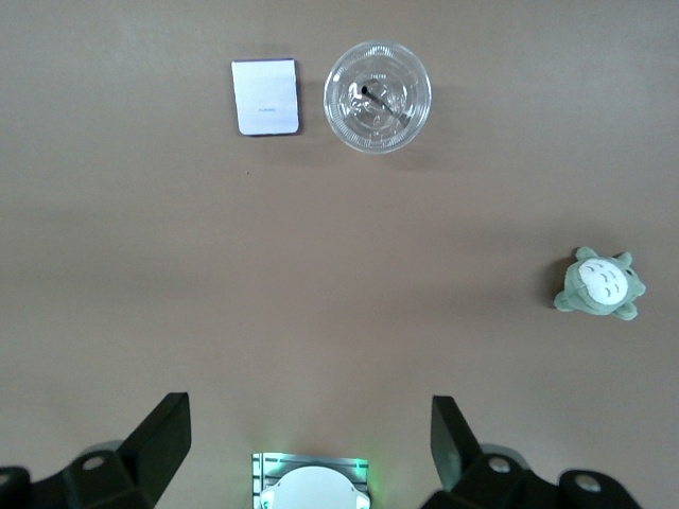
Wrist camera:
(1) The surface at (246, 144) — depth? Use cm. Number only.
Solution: 53.3
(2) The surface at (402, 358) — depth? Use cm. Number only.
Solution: 62.6
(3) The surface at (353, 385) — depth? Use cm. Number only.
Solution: 64.3
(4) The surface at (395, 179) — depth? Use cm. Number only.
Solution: 54.2
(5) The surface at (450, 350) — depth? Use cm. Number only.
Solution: 62.0
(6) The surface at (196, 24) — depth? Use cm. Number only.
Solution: 49.0
